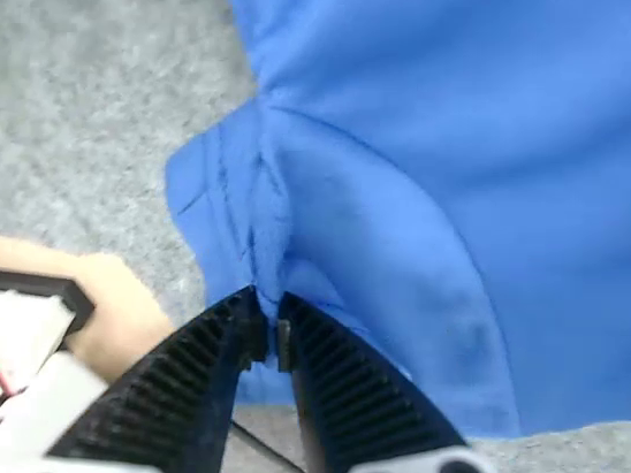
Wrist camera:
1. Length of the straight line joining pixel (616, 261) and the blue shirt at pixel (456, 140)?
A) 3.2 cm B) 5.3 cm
B
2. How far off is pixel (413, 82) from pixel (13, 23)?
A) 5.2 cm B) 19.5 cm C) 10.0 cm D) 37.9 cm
C
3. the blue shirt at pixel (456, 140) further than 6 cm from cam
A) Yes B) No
A
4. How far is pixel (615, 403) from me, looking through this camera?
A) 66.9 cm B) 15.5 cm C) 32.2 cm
B
